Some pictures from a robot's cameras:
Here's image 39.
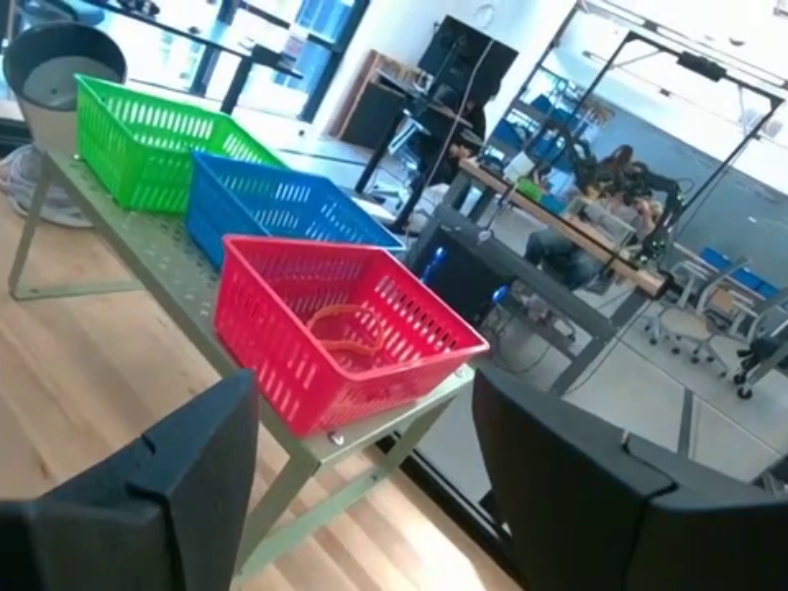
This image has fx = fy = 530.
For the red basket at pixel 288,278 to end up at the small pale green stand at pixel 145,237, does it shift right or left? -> Left.
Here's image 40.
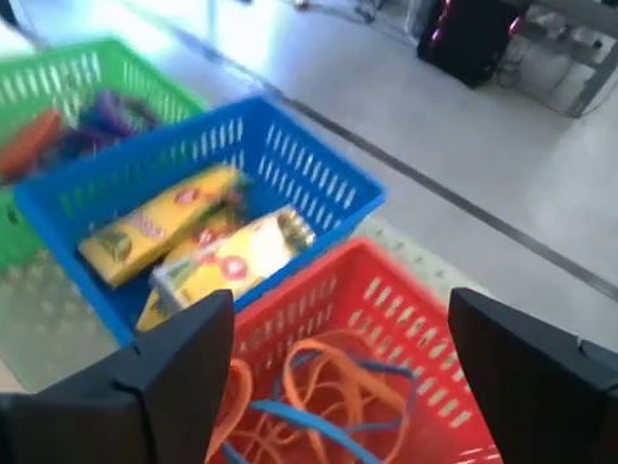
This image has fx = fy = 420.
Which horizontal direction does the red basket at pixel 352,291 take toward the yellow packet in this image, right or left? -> Left.
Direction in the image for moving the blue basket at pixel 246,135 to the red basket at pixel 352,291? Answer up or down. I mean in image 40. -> Down.
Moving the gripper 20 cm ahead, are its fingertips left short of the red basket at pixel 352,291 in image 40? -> No.
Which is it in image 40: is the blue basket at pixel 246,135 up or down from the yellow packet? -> Up.
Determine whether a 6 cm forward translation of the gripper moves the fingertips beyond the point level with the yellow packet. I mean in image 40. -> No.
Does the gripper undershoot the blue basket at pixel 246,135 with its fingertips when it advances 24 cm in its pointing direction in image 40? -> No.
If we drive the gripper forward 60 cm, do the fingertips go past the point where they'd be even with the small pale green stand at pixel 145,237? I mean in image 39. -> Yes.
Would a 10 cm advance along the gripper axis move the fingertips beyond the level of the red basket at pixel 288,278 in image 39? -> No.
